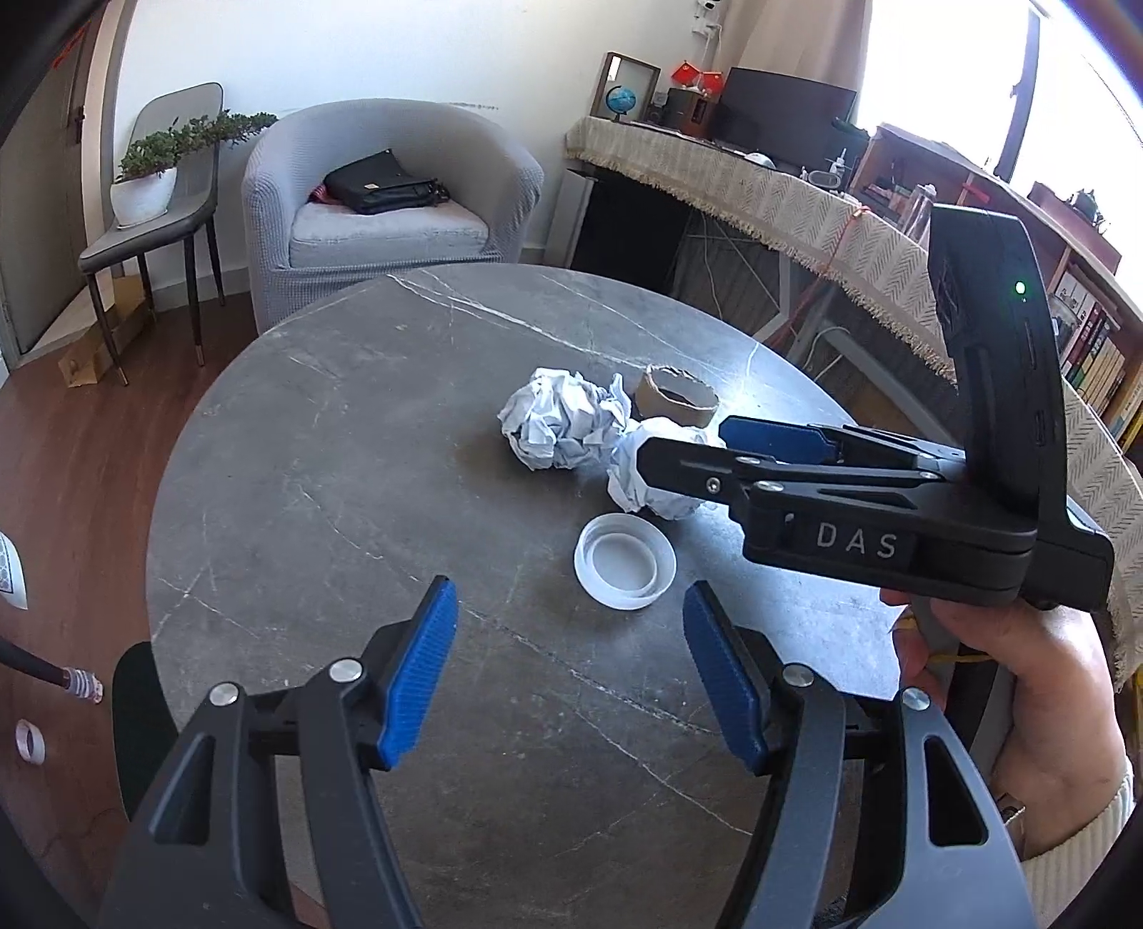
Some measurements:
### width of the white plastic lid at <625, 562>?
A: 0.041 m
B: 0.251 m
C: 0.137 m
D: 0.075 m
A

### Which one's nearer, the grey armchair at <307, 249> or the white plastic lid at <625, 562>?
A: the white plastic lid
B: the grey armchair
A

